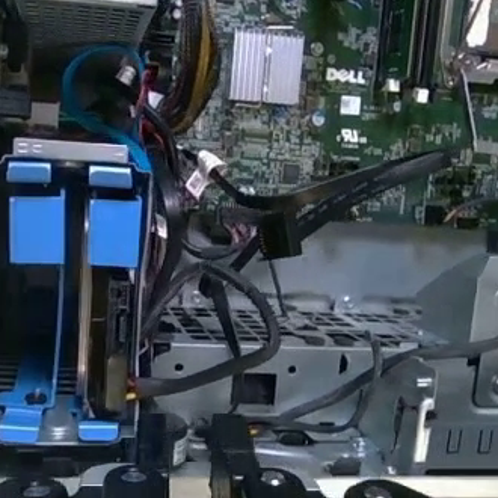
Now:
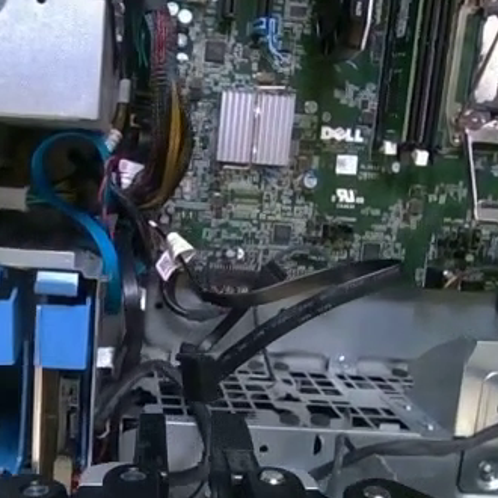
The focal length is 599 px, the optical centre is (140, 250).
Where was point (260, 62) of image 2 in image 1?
[268, 4]
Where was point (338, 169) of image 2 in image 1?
[343, 110]
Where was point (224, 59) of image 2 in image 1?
[234, 0]
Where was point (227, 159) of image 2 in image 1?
[238, 97]
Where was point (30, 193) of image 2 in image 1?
[62, 111]
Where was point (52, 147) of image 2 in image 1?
[83, 63]
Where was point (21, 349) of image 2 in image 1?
[67, 253]
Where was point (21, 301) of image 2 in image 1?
[68, 202]
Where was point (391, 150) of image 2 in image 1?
[394, 87]
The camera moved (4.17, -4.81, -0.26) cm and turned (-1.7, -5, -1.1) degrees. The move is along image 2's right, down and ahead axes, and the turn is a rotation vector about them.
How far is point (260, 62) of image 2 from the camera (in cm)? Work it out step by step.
Match in image 1: (268, 4)
Lens distortion: small
Without the rotation = (268, 4) rotated by (1.7, 5, 1.1) degrees = (331, -20)
Disparity in y = -20 − 62 = -82 px
Pixels from centre = -20 − 250 = -270 px
Depth = (focal length × move down − pixels from centre × move ahead) ÷ disparity = (599 × (-4.81) − (-270) × (-0.26)) ÷ (-82) = (-2881.19 − 70.2) ÷ (-82) = -2951.39 ÷ (-82) = 36.0 cm
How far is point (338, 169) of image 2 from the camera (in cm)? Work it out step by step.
Match in image 1: (343, 110)
Lens distortion: small
Without the rotation = (343, 110) rotated by (1.7, 5, 1.1) degrees = (408, 90)
Disparity in y = 90 − 169 = -79 px
Pixels from centre = 90 − 250 = -160 px
Depth = (focal length × move down − pixels from centre × move ahead) ÷ disparity = (599 × (-4.81) − (-160) × (-0.26)) ÷ (-79) = (-2881.19 − 41.6) ÷ (-79) = -2922.79 ÷ (-79) = 37.0 cm
